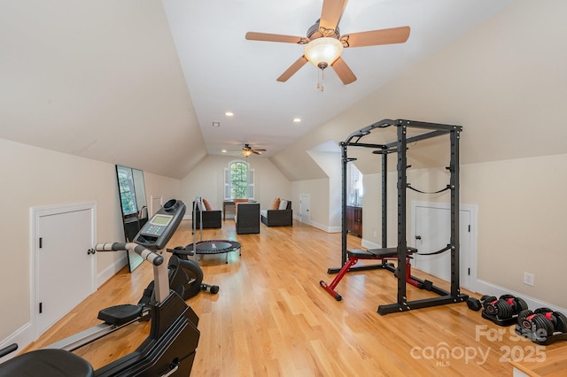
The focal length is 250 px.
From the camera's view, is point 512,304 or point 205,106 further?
point 205,106

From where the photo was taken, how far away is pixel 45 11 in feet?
4.07

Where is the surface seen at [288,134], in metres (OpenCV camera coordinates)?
(0.12, -1.31, 5.92)

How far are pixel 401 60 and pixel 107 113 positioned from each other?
2993mm

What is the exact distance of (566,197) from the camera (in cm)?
220

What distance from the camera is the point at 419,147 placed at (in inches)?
138

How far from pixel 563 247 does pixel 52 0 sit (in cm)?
408

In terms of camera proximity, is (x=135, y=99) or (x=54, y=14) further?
(x=135, y=99)

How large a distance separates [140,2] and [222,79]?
145cm

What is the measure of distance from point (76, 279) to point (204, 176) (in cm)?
770

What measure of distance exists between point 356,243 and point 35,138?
5.42 meters

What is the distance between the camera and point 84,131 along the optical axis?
2.37 metres

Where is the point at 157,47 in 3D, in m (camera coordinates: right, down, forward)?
(-1.10, -1.23, 2.14)

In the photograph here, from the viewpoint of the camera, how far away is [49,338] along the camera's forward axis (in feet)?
6.71

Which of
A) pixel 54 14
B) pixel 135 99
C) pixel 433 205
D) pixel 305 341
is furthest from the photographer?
pixel 433 205

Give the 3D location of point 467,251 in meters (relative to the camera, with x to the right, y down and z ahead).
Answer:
(2.28, 0.78, 3.05)

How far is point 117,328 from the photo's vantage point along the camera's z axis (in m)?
1.89

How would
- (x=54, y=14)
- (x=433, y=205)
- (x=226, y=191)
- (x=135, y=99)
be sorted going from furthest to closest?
1. (x=226, y=191)
2. (x=433, y=205)
3. (x=135, y=99)
4. (x=54, y=14)

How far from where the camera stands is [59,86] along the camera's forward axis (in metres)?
1.71

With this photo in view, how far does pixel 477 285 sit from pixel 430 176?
1.50 m

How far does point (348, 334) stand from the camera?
2119 millimetres

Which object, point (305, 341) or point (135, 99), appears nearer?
point (305, 341)

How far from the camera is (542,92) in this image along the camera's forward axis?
6.50ft
